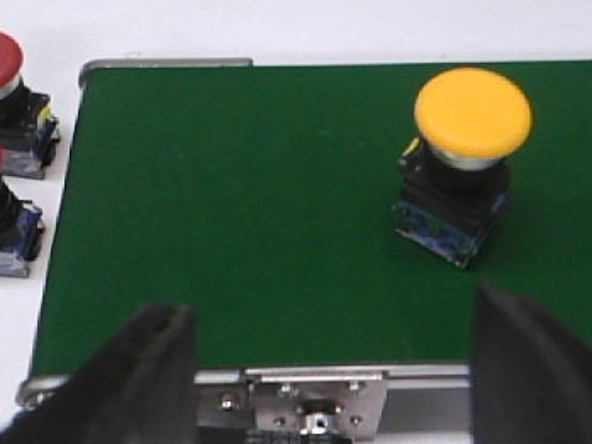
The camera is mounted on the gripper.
estimated 3D distance, point (540, 258) to point (272, 73)	14.6 centimeters.
d_depth(point (194, 100), point (143, 441))	28.1 centimeters.
dist point (85, 375) to point (238, 246)	23.7 centimeters.
true distance point (194, 100) to point (136, 46)	13.2 centimeters.
estimated depth of point (540, 258)	32.5 centimeters.
viewer distance to point (272, 73)	38.0 centimeters.
point (238, 246) z-depth	33.2 centimeters.
